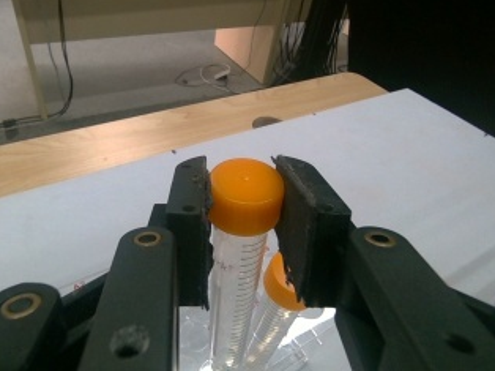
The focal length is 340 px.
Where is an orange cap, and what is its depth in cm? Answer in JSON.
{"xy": [246, 183], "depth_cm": 9.9}
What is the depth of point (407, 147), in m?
0.41
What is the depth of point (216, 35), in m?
2.20
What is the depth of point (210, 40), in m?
2.33
